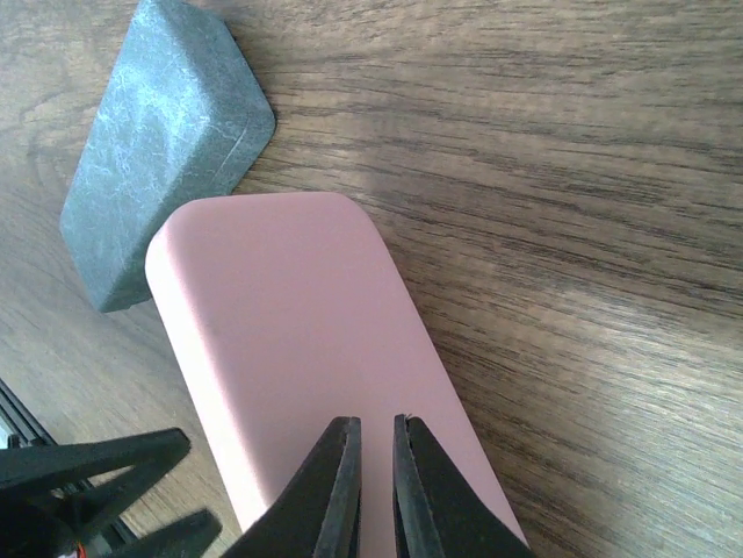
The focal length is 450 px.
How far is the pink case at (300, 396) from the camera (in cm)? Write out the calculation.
Actual size ~ 6.1 cm
Edges: (209, 440), (427, 337)
Size in the image = sqrt((427 - 209)**2 + (440 - 337)**2) = 241 px
Distance from the camera = focal length * actual size / size in the image = 450 * 6.1 / 241 = 11.4 cm
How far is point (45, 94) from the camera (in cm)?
32.9
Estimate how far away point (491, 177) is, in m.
0.136
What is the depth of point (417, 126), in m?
0.148
